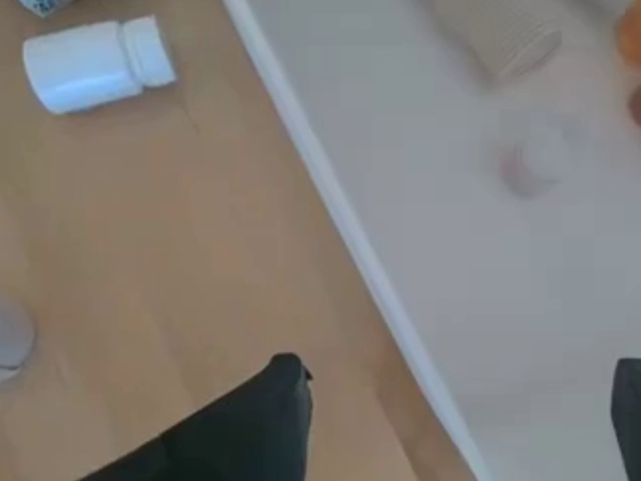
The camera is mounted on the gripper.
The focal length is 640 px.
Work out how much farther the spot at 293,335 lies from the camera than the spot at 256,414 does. 11.4 in.
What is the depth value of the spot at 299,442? 3.9 in.
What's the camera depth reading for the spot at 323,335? 14.5 in.
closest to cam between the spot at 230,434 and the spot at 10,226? The spot at 230,434.
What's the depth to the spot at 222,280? 14.8 in.
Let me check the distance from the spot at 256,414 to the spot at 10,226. 13.6 in.
